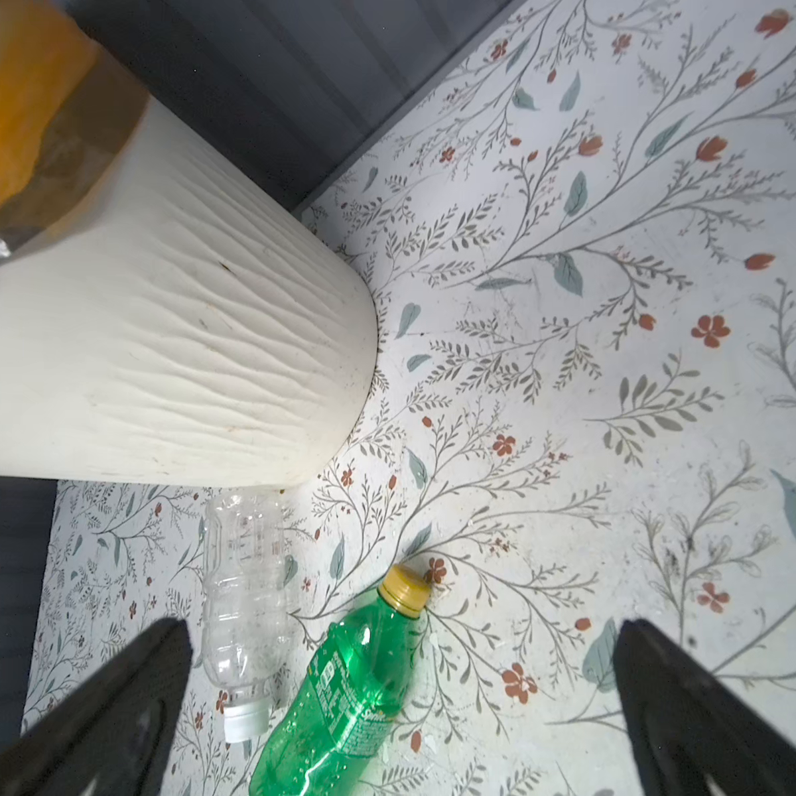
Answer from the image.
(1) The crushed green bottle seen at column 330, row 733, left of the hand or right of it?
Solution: left
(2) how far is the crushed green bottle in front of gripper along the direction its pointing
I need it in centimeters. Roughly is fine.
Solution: 8
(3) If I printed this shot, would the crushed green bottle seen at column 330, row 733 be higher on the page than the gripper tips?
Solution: no
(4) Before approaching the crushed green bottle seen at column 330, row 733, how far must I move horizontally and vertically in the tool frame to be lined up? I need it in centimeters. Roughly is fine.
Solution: left: 4 / down: 20
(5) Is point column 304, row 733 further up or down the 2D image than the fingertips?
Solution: down
